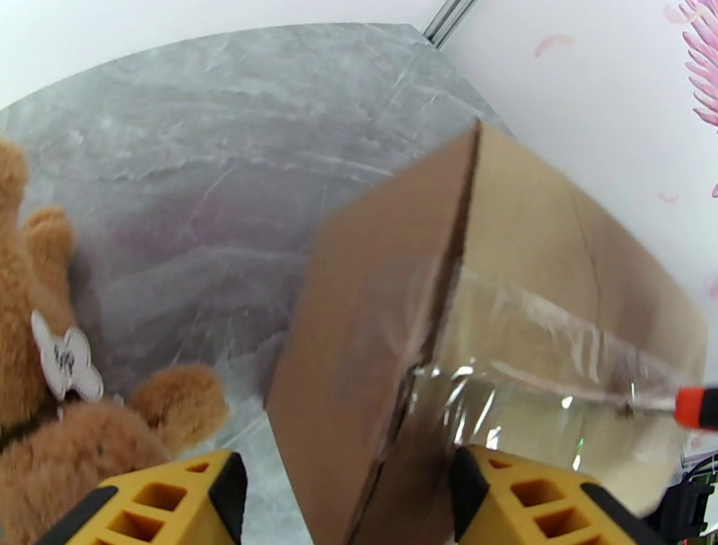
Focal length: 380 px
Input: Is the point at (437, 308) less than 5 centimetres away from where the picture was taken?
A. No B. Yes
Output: A
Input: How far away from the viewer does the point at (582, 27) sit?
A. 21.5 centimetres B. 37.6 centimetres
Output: B
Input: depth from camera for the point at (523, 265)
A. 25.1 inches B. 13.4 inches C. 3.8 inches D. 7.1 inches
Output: C
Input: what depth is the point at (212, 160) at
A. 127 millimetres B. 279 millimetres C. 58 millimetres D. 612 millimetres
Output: B
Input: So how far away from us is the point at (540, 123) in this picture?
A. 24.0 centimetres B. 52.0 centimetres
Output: B
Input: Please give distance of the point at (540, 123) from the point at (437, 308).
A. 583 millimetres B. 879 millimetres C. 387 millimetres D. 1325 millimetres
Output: A
